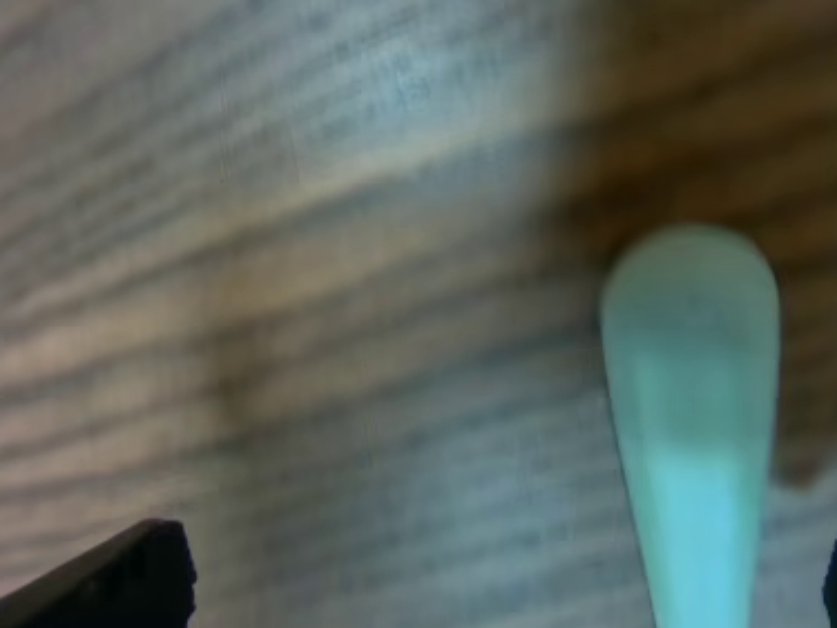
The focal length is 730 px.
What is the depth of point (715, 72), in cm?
8.6
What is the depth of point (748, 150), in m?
0.089
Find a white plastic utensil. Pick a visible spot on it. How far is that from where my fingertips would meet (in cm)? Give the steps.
Where the fingertips would meet: at (496, 563), depth ≈ 9.5 cm
White plastic utensil: at (690, 291), depth ≈ 9.2 cm
Ahead = object depth − fingertip depth = 9.2 − 9.5 = -0.3 cm
Right of the fingertips ≈ 2.5 cm
Down from the fingertips ≈ -3.6 cm
Total distance = √(ahead² + right² + down²) = √((-0.3)² + 2.5² + (-3.6)²) = 4.4 cm
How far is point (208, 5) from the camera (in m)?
0.088
